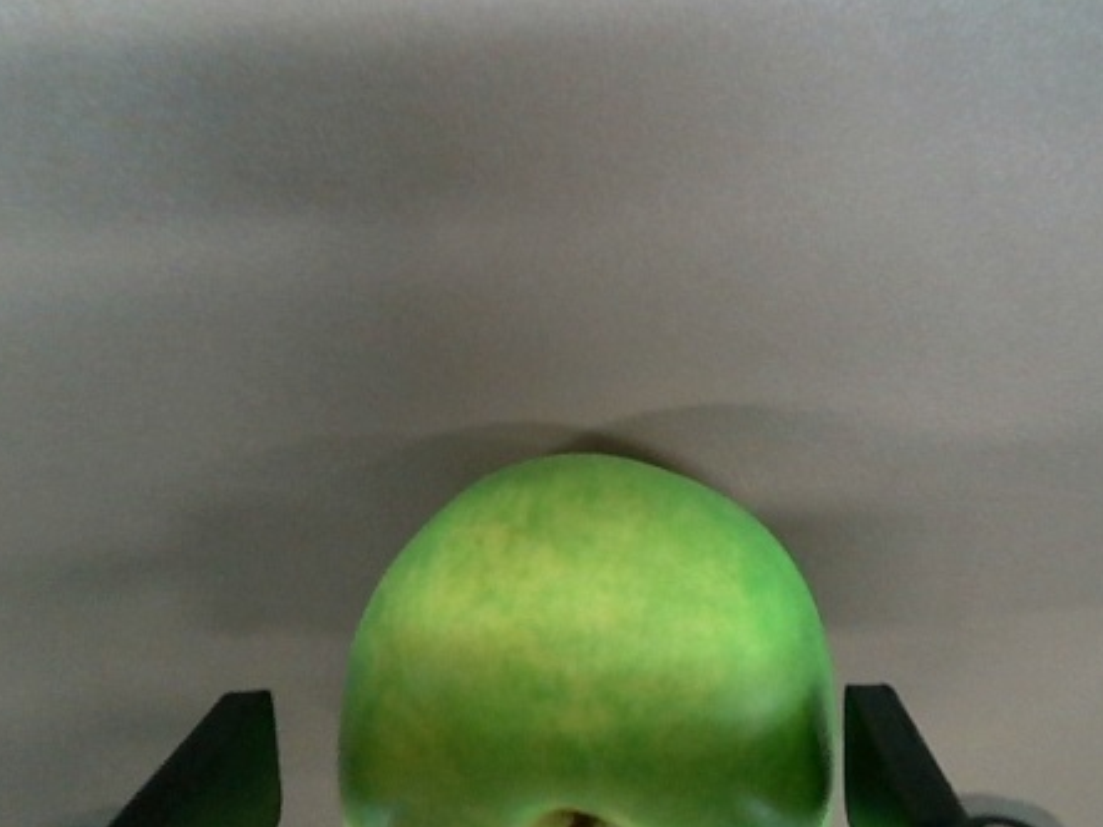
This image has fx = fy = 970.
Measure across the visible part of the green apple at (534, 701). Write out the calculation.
Real span ≈ 7.3 cm
Edges: (346, 701), (835, 701)
Apparent span = 835 - 346 = 489 px
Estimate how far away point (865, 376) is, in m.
0.18
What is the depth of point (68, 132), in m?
0.16
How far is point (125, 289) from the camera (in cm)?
17.3
